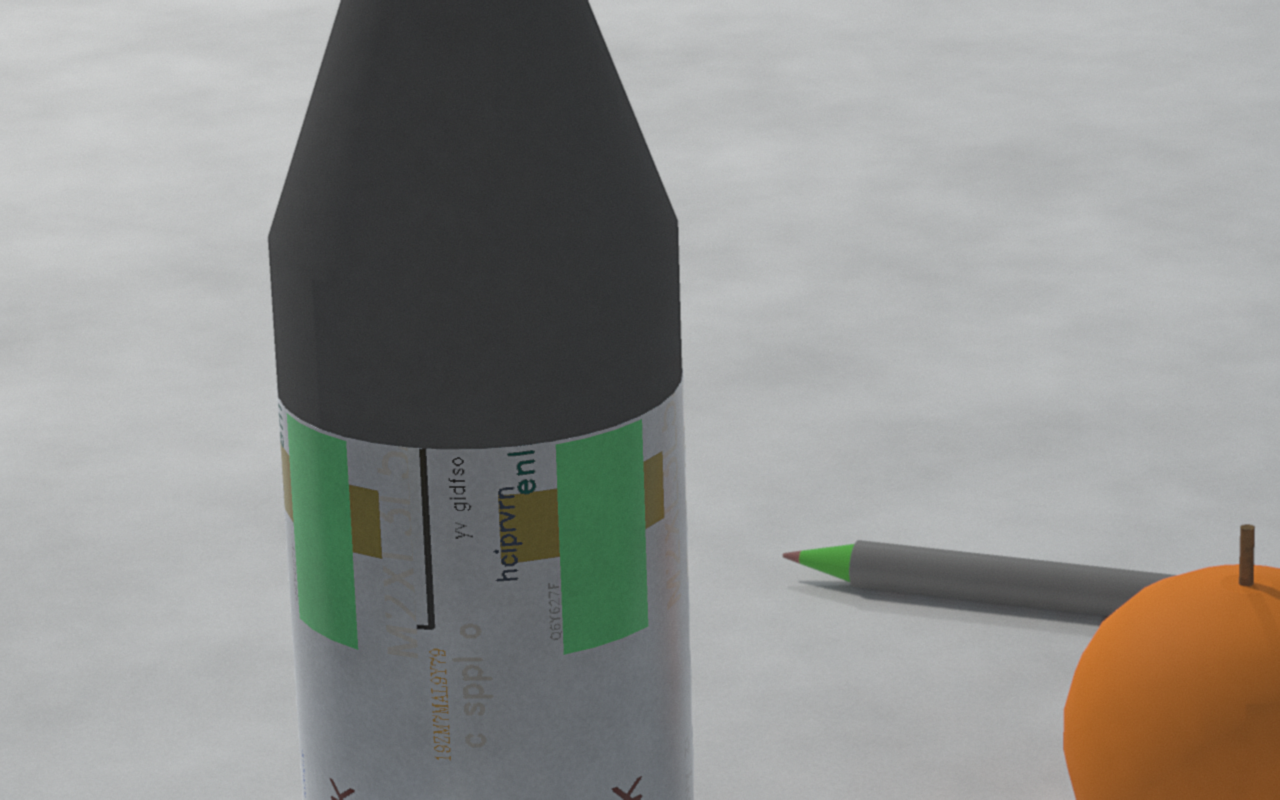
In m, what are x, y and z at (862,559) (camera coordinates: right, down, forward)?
(0.045, 0.032, 0.801)

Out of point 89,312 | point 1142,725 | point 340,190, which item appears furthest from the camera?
point 89,312

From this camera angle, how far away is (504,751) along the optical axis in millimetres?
579

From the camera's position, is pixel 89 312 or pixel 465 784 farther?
pixel 89 312

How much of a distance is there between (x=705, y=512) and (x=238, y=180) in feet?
0.921

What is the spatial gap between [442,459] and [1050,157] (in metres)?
0.544

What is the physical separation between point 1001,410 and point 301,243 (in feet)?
1.178

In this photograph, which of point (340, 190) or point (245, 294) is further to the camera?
point (245, 294)

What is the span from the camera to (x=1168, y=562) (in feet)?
2.674

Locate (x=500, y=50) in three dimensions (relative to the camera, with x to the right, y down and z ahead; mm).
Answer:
(-19, -49, 556)

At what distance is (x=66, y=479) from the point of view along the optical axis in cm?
87.7

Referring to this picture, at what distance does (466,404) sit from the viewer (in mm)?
561

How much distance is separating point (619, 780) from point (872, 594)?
0.222 metres

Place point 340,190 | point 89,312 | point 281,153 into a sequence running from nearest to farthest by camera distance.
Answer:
point 340,190
point 89,312
point 281,153

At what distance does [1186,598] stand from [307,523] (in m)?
0.160

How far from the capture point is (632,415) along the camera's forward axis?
57.2 cm

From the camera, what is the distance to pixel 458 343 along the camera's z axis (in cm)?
55.8

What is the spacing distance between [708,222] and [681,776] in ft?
1.472

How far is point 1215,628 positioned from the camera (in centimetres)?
65.2

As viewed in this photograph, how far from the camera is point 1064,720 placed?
2.208 ft

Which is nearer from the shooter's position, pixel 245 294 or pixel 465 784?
pixel 465 784

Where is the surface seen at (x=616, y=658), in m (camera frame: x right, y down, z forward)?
(-0.003, 0.038, 0.582)

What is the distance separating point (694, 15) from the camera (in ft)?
4.061
